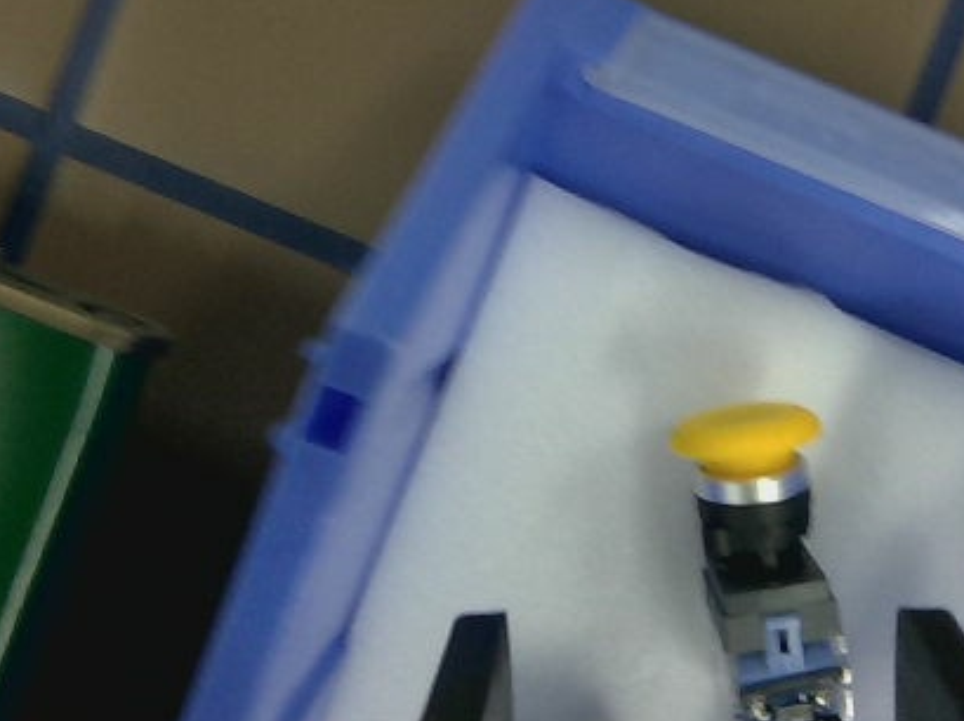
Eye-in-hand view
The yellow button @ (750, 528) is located 112 millimetres from the end effector's fingertips.
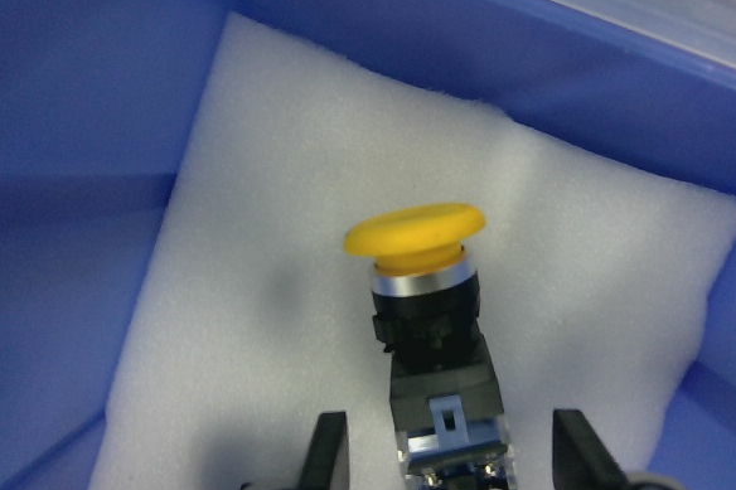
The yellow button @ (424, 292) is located 43 millimetres from the end effector's fingertips.
